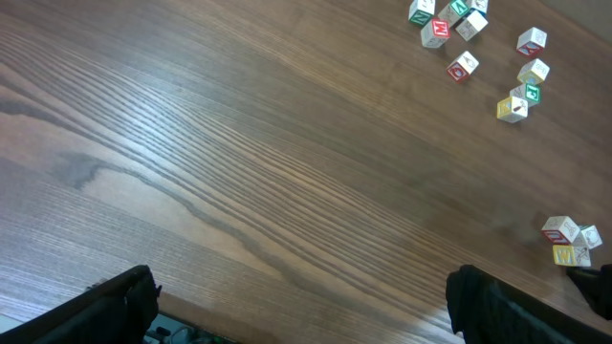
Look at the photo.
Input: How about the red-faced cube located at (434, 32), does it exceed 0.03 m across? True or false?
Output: True.
